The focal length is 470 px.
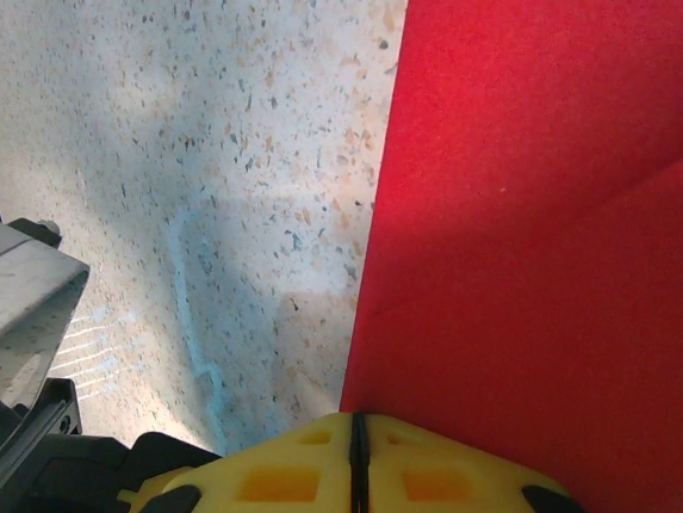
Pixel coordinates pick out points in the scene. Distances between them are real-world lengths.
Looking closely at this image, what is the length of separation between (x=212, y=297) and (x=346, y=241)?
0.07 metres

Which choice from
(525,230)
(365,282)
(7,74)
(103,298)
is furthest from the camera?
(7,74)

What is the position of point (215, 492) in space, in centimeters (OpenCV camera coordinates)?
(-1.7, 3.1, 6.1)

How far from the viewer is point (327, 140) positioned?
86mm

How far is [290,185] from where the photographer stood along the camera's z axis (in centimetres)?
9.8

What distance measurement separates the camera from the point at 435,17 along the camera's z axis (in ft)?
0.21

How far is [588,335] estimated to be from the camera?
0.06 meters

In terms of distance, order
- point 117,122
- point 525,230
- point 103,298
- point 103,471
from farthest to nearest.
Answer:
point 103,298
point 117,122
point 103,471
point 525,230

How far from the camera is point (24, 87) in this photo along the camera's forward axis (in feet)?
0.87

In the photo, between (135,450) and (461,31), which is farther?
(135,450)

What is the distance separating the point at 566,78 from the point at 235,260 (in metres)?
0.09

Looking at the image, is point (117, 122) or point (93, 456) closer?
point (93, 456)

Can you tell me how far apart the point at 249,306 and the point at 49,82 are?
18.1 cm

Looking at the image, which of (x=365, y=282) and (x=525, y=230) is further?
(x=365, y=282)

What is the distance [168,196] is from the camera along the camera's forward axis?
147 millimetres

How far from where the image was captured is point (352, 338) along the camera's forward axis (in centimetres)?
9.2

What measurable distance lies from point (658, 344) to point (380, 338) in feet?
0.14

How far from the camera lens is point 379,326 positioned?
8.4cm

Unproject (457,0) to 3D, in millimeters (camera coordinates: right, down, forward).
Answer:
(15, -33, 61)

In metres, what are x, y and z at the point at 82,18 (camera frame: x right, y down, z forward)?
(-0.093, -0.085, 0.170)

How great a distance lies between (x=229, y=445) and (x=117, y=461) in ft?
0.16

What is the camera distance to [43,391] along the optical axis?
13.1cm

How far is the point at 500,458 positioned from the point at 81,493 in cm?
9.0
